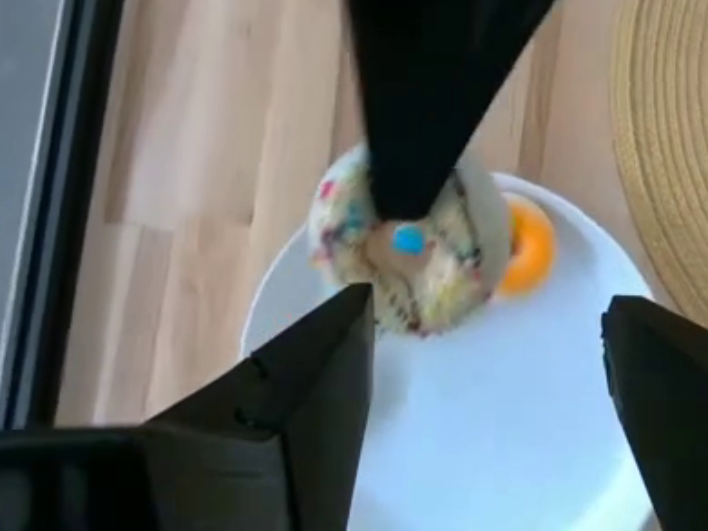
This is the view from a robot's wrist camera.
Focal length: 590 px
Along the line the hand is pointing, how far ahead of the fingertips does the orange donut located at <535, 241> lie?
Around 13.6 cm
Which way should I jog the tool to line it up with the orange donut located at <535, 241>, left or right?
Right
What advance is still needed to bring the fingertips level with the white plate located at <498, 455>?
Around 11.8 cm
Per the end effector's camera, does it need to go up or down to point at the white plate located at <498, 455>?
Down
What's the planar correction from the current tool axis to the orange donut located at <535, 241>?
Right by 3.0 cm, then down by 4.3 cm
